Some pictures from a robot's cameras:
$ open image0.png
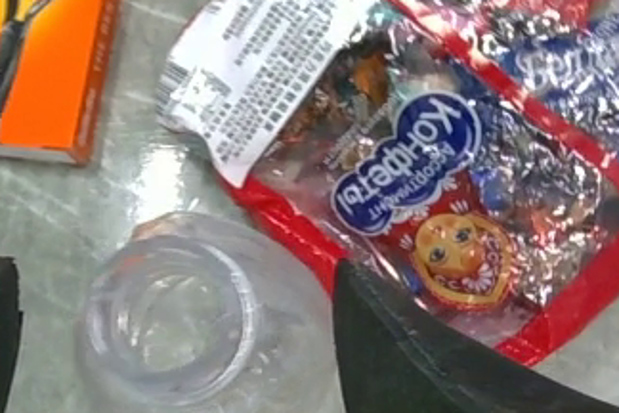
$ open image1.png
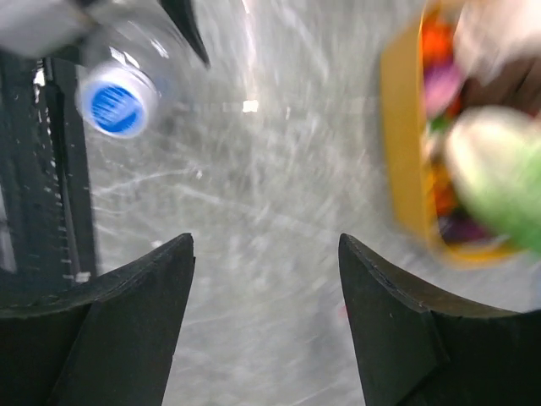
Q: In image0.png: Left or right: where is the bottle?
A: left
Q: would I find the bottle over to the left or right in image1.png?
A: left
